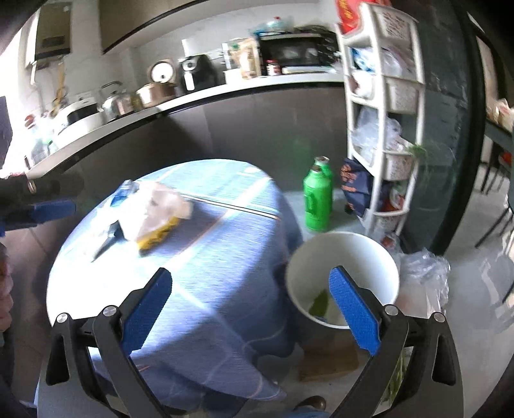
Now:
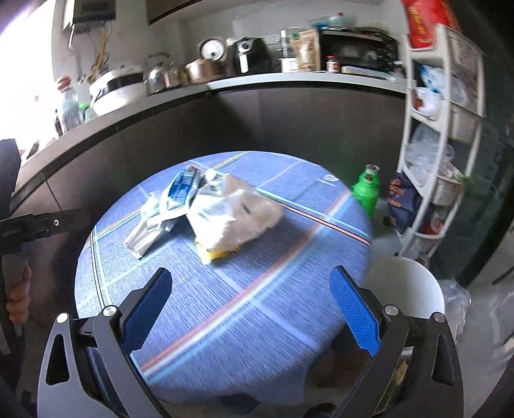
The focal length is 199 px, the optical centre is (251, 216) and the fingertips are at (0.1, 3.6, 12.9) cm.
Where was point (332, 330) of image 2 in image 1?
[226, 296]
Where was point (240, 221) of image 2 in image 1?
[151, 214]
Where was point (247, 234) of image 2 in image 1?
[158, 224]
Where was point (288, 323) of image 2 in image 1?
[188, 292]
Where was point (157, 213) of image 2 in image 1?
[103, 222]
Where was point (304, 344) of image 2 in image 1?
[199, 310]
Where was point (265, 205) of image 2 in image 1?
[171, 198]
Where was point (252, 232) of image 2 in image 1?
[161, 222]
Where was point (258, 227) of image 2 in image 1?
[166, 217]
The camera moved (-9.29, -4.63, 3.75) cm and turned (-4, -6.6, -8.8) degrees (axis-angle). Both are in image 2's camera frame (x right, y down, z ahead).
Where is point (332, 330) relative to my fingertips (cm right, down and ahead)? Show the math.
In image 1: (226, 296)
Lens distortion: too large to triangulate
Depth ≈ 16.0 cm
Right of the camera ≈ 8.0 cm
Down from the camera ≈ 11.2 cm
Offset = (right, down, depth) - fingertips = (8.0, 11.2, 16.0) - (0.1, 3.6, 12.9) = (7.9, 7.6, 3.1) cm
If I closed now, would that point be between the fingertips? no
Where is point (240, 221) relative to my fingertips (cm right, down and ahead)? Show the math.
In image 1: (151, 214)
Lens distortion: too large to triangulate
Depth ≈ 21.6 cm
Right of the camera = (x - centre x) · depth / focal length = (240 - 251) · 21.6 / 199 = -1.2 cm
Down from the camera = (y - centre y) · depth / focal length = (221 - 216) · 21.6 / 199 = 0.5 cm
Offset = (right, down, depth) - fingertips = (-1.2, 0.5, 21.6) - (0.1, 3.6, 12.9) = (-1.3, -3.1, 8.7) cm
If I closed now, would that point be between the fingertips? no
